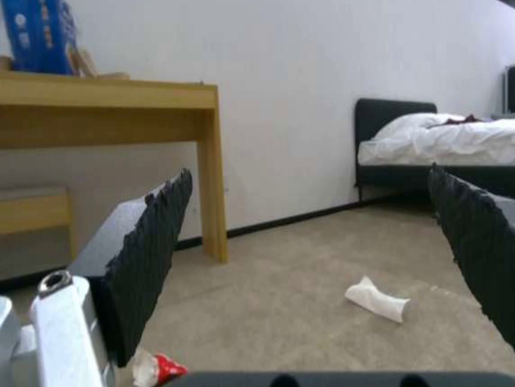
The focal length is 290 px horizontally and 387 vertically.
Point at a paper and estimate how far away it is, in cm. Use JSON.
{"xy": [365, 294], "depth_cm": 113.8}
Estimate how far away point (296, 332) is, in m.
1.020
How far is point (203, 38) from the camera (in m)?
2.087
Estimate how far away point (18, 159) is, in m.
1.567
